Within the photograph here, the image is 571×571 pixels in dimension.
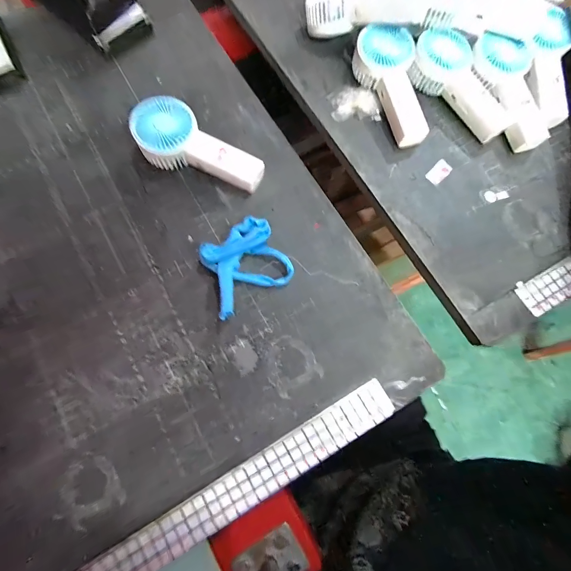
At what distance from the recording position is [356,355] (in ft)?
1.002

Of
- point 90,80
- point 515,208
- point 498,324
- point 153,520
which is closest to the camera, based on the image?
point 153,520

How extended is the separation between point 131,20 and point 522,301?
21.20 inches

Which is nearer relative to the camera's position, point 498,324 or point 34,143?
point 498,324

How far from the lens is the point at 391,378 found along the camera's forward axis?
0.299 m

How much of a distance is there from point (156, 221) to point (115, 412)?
191 millimetres

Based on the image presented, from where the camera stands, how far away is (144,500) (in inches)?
10.61

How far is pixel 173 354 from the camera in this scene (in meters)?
0.300

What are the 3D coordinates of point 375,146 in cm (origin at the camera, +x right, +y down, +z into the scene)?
(10.2, -15.9, 36.2)

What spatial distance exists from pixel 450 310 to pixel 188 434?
0.280 metres

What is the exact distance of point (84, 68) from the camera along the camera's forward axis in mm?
383

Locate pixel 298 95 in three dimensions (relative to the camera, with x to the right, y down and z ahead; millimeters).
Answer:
(16, -232, 387)

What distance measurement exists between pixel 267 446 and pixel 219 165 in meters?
0.276

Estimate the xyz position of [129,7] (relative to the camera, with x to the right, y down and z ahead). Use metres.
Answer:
(-0.183, -0.327, 0.372)

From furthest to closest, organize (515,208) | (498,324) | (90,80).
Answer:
(90,80) > (515,208) > (498,324)

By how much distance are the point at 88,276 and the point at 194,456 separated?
7.96 inches

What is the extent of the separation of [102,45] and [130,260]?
262 mm

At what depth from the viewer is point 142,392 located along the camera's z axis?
29.1cm

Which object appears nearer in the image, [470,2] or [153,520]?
[153,520]

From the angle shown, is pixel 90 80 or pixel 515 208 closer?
pixel 515 208

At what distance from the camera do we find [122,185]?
1.140 ft

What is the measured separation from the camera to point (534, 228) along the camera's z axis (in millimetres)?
340

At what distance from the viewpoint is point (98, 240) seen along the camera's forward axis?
12.95 inches
